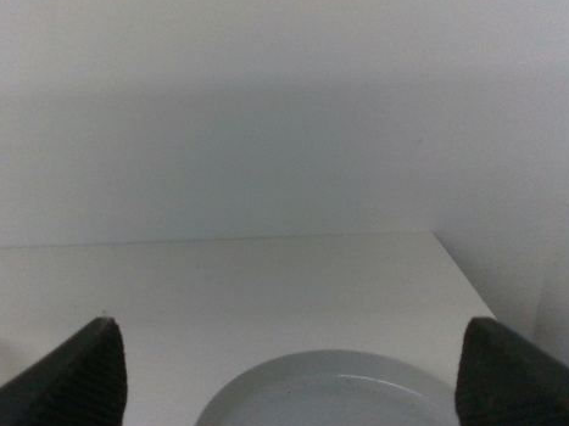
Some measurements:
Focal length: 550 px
Which is at a greater distance from the camera, the spot at (x=442, y=128) or the grey bowl at (x=336, y=390)?
=> spot at (x=442, y=128)
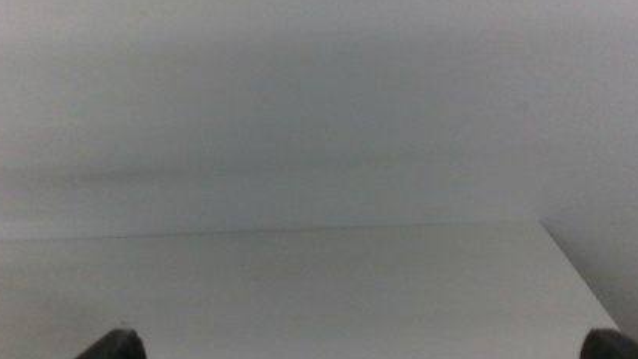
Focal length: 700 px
Which is at a greater distance from the camera, the spot at (x=552, y=304) or the spot at (x=559, y=226)?
=> spot at (x=559, y=226)
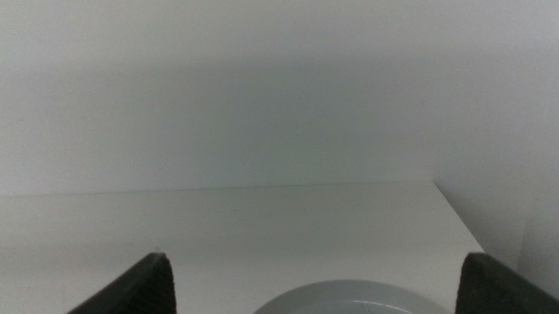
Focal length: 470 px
Which is at a greater distance from the camera, the spot at (x=218, y=246) or the spot at (x=523, y=199)?
=> spot at (x=523, y=199)
